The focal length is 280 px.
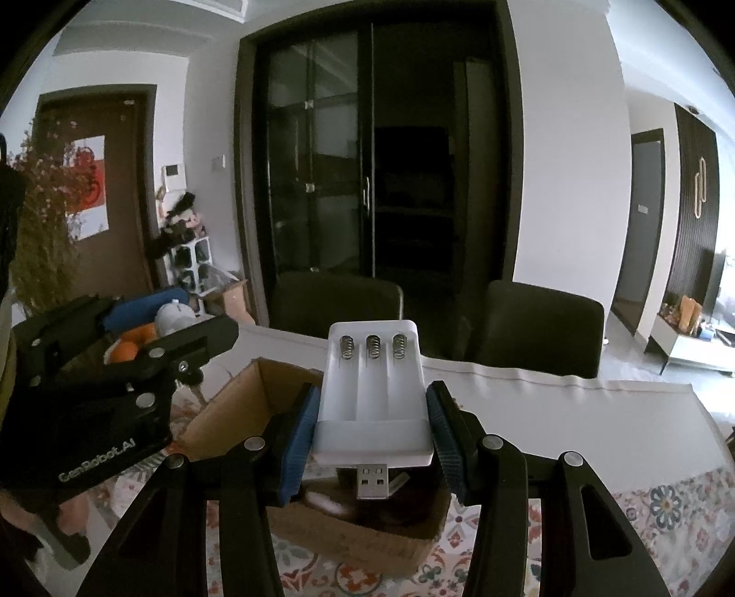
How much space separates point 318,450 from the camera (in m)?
0.097

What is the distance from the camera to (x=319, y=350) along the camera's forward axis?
599 millimetres

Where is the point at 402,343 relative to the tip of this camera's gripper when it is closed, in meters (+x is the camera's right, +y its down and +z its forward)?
(0.014, -0.023, 0.011)

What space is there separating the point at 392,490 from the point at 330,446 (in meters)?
0.221

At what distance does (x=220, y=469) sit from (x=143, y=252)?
2185 millimetres

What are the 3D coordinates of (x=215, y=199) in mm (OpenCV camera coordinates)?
(-1018, -762, 1531)

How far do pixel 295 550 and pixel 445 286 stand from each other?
1.484 metres

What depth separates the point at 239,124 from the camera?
1.254 meters

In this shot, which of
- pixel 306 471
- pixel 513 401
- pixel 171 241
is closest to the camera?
pixel 306 471

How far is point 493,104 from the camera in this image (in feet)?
3.454

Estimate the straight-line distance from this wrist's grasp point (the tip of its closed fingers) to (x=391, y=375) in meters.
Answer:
0.012

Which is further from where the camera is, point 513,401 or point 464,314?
point 464,314

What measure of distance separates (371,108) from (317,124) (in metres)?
0.315

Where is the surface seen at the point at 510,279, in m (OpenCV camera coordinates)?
(0.648, -0.171, 1.208)

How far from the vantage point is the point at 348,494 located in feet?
0.848

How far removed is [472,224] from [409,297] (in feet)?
1.811

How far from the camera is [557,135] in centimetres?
84.8

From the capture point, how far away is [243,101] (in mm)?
1198

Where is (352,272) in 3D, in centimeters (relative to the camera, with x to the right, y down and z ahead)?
(-11.0, -25.1, 159.2)

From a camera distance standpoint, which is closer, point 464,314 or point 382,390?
point 382,390

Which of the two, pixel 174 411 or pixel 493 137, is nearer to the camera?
pixel 174 411

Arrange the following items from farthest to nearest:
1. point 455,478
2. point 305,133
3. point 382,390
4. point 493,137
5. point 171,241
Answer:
point 171,241 > point 305,133 > point 493,137 > point 382,390 > point 455,478

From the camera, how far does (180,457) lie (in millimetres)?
64

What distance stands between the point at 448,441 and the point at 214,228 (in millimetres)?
1982

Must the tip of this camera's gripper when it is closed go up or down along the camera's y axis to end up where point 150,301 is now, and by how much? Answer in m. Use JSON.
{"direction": "up", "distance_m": 0.045}

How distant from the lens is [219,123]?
1283 mm

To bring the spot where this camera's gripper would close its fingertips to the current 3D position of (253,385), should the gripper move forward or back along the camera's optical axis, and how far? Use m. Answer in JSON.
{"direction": "forward", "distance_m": 0.175}
